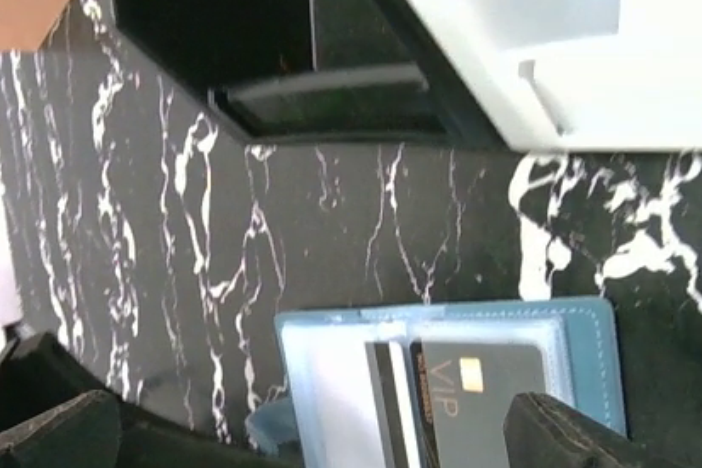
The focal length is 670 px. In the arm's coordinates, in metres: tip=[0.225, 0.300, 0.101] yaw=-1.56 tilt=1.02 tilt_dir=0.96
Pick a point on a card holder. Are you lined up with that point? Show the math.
Card holder: at (401, 390)
Spot straight below the gripper: (530, 328)
Gap right in the picture ≈ -0.048 m
Gap up in the picture ≈ -0.036 m
Picture right, in the arm's axes = (cos(yaw), sin(yaw)) = (cos(-1.56), sin(-1.56)) = (0.011, -1.000)
Picture up, in the arm's axes = (-sin(yaw), cos(yaw)) = (1.000, 0.011)
Move = gap right · picture right + gap up · picture up = -0.048 · (0.011, -1.000) + (-0.036) · (1.000, 0.011) = (-0.037, 0.048) m
Goal = tip + move = (0.225, 0.300) + (-0.037, 0.048) = (0.188, 0.348) m
Distance to move = √((-0.037)² + 0.048²) = 0.061 m
Lined up (within 0.02 m)? 0.061 ≥ 0.02, so no
